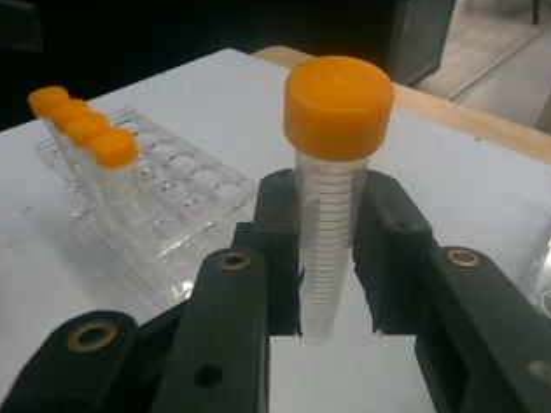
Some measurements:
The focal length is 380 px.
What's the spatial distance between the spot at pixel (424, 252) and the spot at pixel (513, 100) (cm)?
226.9 centimetres.
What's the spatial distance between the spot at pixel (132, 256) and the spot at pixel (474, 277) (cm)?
25.4 centimetres.
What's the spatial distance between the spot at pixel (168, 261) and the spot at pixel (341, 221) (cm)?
15.2 centimetres.
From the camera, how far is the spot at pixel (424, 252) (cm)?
7.3 centimetres.
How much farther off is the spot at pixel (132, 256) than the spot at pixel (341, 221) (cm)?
19.6 centimetres.
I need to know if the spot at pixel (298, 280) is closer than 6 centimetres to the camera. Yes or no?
No.
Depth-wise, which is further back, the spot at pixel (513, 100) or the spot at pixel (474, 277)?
The spot at pixel (513, 100).
